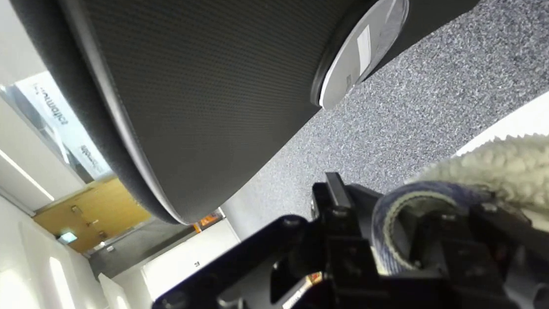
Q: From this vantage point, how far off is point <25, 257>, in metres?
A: 4.149 m
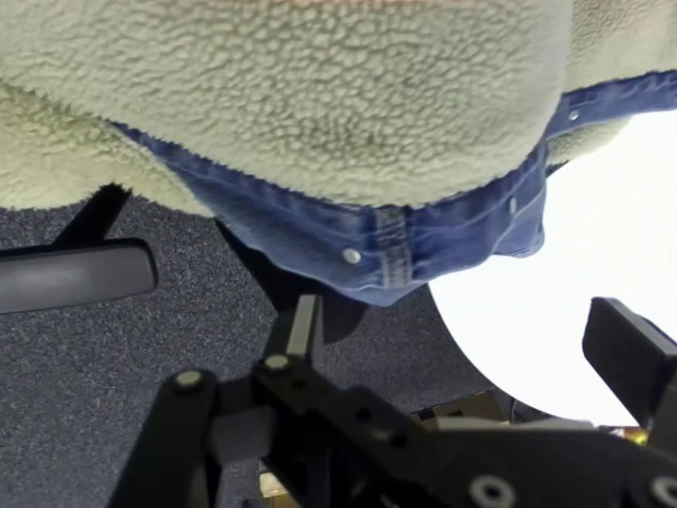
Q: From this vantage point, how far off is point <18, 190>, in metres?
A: 0.284 m
